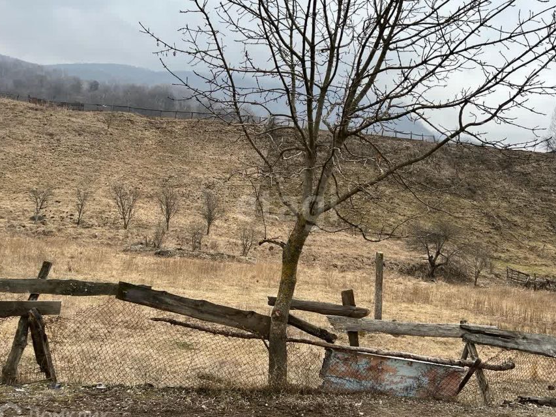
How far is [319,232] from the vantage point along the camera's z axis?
3334 cm

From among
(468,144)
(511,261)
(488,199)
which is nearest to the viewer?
(468,144)

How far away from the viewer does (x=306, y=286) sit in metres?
16.6

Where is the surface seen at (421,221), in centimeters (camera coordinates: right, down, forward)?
(1368, 127, 4017)

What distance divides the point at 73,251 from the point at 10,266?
5.10m

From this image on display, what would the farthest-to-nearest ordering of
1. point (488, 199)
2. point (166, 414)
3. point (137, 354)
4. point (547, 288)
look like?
point (488, 199) > point (547, 288) > point (137, 354) > point (166, 414)

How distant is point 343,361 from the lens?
505cm

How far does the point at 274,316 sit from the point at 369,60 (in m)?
3.13

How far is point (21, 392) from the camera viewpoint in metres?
4.57

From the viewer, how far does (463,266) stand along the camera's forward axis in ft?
97.0

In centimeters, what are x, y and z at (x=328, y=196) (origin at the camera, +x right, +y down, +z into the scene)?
(73, -18, 615)

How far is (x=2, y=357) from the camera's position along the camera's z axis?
644 centimetres

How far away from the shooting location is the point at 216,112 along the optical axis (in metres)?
5.27

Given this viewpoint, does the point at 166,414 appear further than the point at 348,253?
No

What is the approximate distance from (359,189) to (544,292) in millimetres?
24800

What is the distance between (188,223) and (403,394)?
93.4 feet

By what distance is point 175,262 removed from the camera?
58.1ft

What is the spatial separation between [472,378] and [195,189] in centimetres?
3750

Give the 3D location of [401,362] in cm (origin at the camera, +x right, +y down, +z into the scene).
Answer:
(149, 187, 510)

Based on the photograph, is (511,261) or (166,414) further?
(511,261)

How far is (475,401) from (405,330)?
1282 mm

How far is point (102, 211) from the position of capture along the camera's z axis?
32431 millimetres

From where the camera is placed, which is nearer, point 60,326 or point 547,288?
point 60,326
